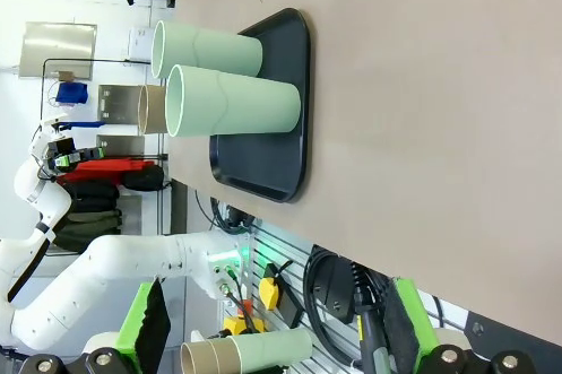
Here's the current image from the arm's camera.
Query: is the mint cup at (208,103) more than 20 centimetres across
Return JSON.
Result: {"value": false}
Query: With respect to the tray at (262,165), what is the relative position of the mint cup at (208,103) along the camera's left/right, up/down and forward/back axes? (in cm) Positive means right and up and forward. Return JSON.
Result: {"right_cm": -5.9, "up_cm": 6.4, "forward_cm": -16.3}
